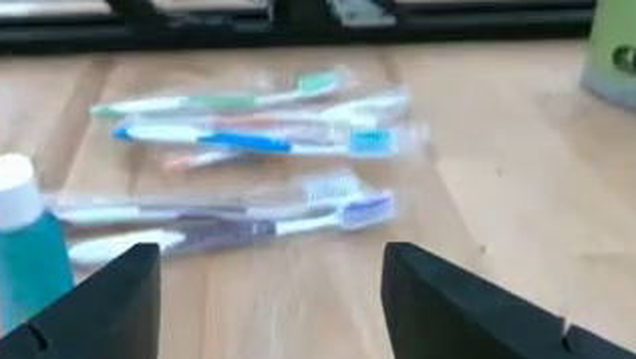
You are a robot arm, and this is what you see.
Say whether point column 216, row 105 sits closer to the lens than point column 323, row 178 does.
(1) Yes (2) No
(2) No
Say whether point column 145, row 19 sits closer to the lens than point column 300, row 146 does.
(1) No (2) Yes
(1) No
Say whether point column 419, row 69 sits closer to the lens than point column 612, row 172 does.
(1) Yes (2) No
(2) No
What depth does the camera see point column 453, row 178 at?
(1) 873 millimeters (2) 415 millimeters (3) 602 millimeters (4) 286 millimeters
(2) 415 millimeters
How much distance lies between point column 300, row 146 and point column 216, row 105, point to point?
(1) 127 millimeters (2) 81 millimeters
(2) 81 millimeters
